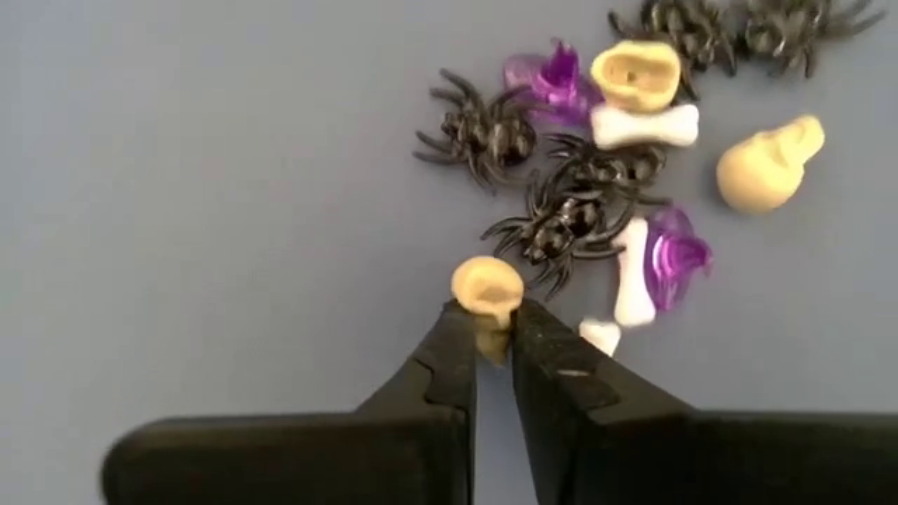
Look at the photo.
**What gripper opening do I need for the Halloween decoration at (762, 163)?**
about 1.6 centimeters

